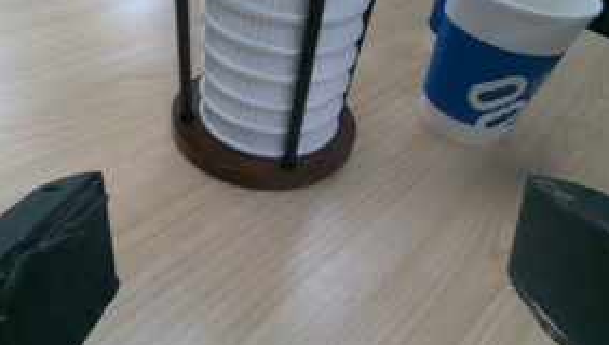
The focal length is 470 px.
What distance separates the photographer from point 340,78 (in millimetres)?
240

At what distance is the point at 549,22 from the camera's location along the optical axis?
251 millimetres

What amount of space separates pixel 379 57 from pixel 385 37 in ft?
0.117

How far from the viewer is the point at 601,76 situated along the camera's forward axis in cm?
42.5

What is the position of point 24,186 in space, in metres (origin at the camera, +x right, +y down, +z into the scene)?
(-0.136, 0.007, 0.221)

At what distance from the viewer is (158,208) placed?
0.225 meters

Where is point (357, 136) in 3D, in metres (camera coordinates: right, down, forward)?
(0.033, -0.022, 0.297)

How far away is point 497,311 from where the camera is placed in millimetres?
215

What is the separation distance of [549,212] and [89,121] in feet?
0.818

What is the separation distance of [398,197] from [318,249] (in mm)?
63

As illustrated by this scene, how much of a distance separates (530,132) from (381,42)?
0.459 feet

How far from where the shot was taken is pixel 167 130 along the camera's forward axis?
27.0 cm

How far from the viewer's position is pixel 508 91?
0.282m

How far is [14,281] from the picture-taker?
0.064m

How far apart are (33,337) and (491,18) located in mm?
260

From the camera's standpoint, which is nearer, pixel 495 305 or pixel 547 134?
pixel 495 305

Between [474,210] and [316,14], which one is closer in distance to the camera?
[316,14]

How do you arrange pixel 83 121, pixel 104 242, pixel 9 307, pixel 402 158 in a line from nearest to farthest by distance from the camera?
1. pixel 9 307
2. pixel 104 242
3. pixel 83 121
4. pixel 402 158

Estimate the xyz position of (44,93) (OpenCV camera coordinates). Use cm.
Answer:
(-15.6, -4.7, 27.5)

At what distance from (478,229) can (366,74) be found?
15.3cm

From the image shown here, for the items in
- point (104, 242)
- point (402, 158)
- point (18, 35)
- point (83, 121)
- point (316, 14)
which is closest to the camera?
point (104, 242)

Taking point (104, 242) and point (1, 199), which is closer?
point (104, 242)

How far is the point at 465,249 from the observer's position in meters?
0.241
